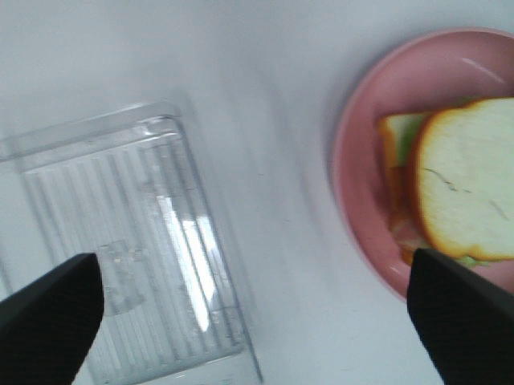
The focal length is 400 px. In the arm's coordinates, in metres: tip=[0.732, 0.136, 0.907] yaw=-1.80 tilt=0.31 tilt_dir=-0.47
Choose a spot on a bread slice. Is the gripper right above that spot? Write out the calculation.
Bread slice: at (461, 160)
Going straight down, the gripper lands at: (232, 200)
Gap right in the picture ~ 0.141 m
Gap up in the picture ~ 0.034 m
Picture right, in the arm's axes = (cos(yaw), sin(yaw)) = (cos(-1.80), sin(-1.80)) = (-0.227, -0.974)
Picture up, in the arm's axes = (-sin(yaw), cos(yaw)) = (0.974, -0.227)
Move = gap right * picture right + gap up * picture up = 0.141 * (-0.227, -0.974) + 0.034 * (0.974, -0.227) = (0.001, -0.145) m
Goal = tip + move = (0.732, 0.136) + (0.001, -0.145) = (0.733, -0.009) m
Distance to move = sqrt(0.001**2 + (-0.145)**2) = 0.145 m
Lined up (within 0.02 m)? 0.145 >= 0.02, so no
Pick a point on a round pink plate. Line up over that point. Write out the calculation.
Round pink plate: at (446, 66)
Going straight down, the gripper lands at: (232, 200)
Gap right in the picture ~ 0.157 m
Gap up in the picture ~ 0.103 m
Picture right, in the arm's axes = (cos(yaw), sin(yaw)) = (cos(-1.80), sin(-1.80)) = (-0.227, -0.974)
Picture up, in the arm's axes = (-sin(yaw), cos(yaw)) = (0.974, -0.227)
Move = gap right * picture right + gap up * picture up = 0.157 * (-0.227, -0.974) + 0.103 * (0.974, -0.227) = (0.065, -0.176) m
Goal = tip + move = (0.732, 0.136) + (0.065, -0.176) = (0.797, -0.040) m
Distance to move = sqrt(0.065**2 + (-0.176)**2) = 0.188 m
Lined up to begin with (within 0.02 m)? 0.188 >= 0.02, so no
